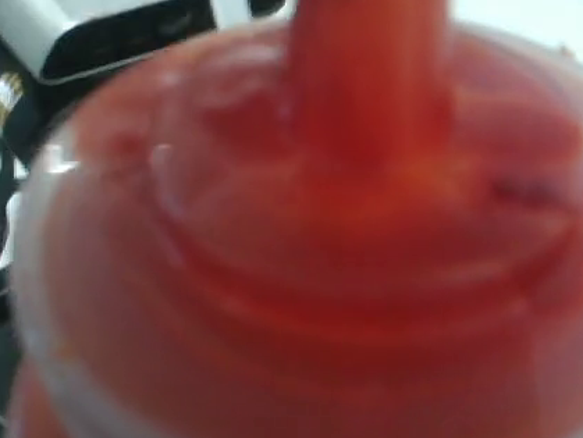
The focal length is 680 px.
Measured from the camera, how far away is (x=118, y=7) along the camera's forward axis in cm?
17.7

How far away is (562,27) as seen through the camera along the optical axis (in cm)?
54.5

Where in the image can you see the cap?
(370, 277)

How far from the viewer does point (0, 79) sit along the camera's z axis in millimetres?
232

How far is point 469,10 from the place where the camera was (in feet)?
1.876

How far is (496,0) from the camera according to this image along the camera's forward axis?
0.579 meters
